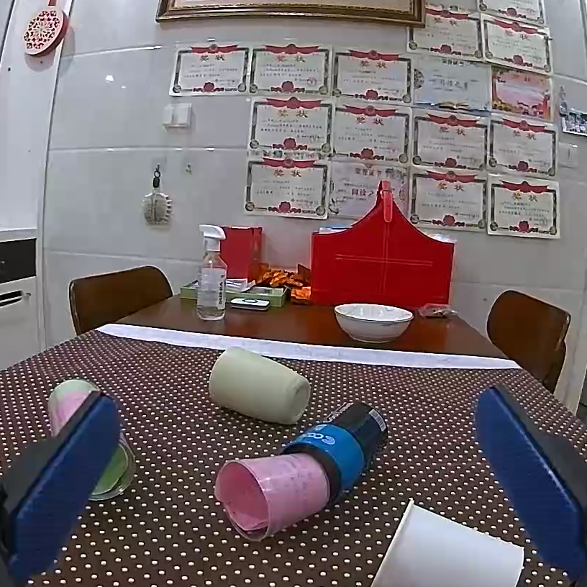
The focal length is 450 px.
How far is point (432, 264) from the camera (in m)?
1.25
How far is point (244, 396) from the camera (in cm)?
50.3
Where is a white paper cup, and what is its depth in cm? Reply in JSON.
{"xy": [447, 563], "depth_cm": 21.6}
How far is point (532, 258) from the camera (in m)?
1.42
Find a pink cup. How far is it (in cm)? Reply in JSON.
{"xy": [278, 493], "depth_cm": 29.8}
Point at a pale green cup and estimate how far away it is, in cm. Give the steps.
Pixel: (260, 387)
Edges: (211, 370), (308, 404)
Size in pixels = sqrt((308 - 211)^2 + (404 - 370)^2) = 103 px
True size: about 12.3 cm
Depth = focal length * true size / size in pixels = 450 * 12.3 / 103 = 53.7 cm
